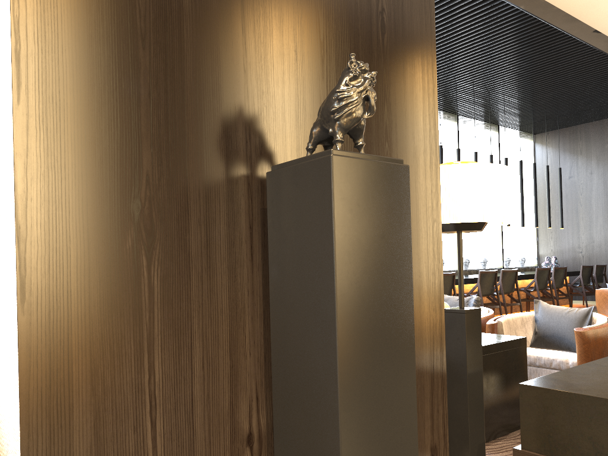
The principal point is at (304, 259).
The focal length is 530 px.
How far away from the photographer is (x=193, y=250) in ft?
3.90

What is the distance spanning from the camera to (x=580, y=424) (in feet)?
5.77

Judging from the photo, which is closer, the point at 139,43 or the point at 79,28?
the point at 79,28

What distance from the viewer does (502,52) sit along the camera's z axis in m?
7.55

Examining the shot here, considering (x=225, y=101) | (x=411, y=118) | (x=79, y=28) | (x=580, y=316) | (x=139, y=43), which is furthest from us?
(x=580, y=316)

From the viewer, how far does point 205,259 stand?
121 centimetres

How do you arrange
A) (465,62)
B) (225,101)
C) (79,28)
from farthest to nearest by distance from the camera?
(465,62), (225,101), (79,28)

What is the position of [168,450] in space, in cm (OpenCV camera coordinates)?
(-29, 42, 114)

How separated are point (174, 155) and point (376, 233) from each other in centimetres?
48

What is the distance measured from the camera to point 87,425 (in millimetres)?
1038

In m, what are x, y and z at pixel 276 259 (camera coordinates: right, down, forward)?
(-0.06, 0.00, 1.22)

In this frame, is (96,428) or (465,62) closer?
(96,428)

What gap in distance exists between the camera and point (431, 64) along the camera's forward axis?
1.74 meters

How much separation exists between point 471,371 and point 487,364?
95 centimetres

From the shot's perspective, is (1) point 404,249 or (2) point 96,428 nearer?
(2) point 96,428

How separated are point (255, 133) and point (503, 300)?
7.43 meters

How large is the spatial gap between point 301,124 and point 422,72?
0.56 m

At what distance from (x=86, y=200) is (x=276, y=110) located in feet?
1.76

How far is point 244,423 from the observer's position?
1.26 metres

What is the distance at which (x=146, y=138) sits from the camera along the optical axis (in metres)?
1.13

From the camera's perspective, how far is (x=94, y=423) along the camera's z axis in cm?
105

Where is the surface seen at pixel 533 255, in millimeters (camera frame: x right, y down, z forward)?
(5464, -98, 12515)

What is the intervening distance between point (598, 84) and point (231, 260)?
32.4 feet
